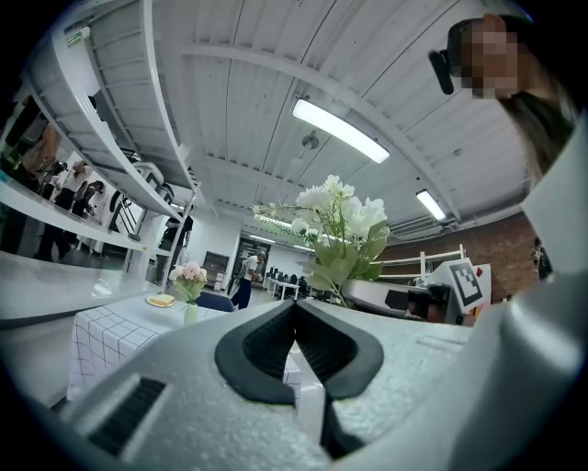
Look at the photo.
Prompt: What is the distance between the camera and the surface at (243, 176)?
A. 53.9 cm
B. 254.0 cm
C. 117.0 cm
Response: B.

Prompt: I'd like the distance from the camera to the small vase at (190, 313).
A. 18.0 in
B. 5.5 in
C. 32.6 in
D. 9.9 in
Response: A.

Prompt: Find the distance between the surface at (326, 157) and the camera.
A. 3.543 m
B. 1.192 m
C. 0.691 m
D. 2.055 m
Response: D.

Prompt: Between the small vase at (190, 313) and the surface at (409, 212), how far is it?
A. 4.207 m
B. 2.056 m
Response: A.

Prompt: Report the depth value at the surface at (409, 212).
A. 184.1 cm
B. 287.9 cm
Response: B.

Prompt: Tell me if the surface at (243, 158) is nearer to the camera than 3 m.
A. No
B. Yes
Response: B.

